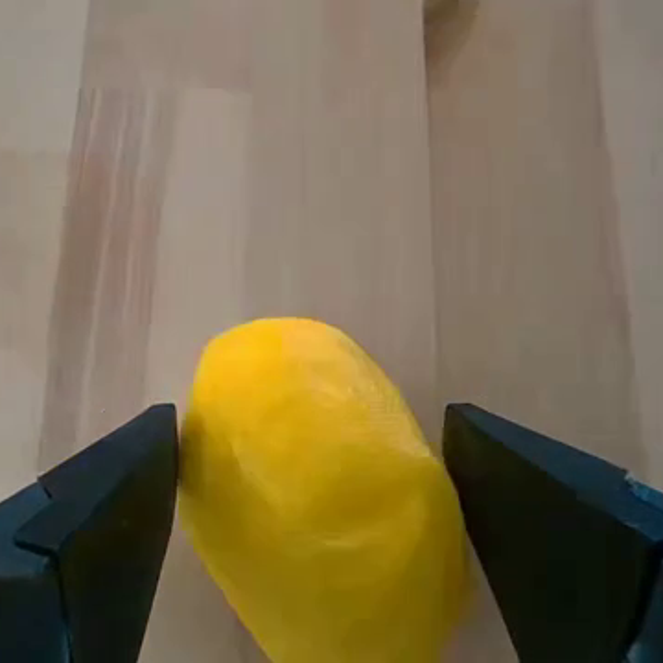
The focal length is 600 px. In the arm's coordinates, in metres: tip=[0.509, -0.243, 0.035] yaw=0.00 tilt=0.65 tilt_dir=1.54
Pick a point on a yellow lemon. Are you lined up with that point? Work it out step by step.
Yellow lemon: at (315, 488)
Where the gripper would land if lowered vertically: (312, 441)
Gap right in the image ≈ -0.001 m
Gap up in the image ≈ -0.009 m
Image right, in the arm's axes = (cos(yaw), sin(yaw)) = (cos(0.00), sin(0.00)) = (1.000, 0.000)
Image up, in the arm's axes = (-sin(yaw), cos(yaw)) = (0.000, 1.000)
Move = gap right × image right + gap up × image up = -0.001 × (1.000, 0.000) + (-0.009) × (0.000, 1.000) = (-0.001, -0.009) m
New position = tip + move = (0.509, -0.243) + (-0.001, -0.009) = (0.508, -0.252) m
Distance to move = √((-0.001)² + (-0.009)²) = 0.009 m
Lined up (within 0.02 m)? 0.009 < 0.02, so yes
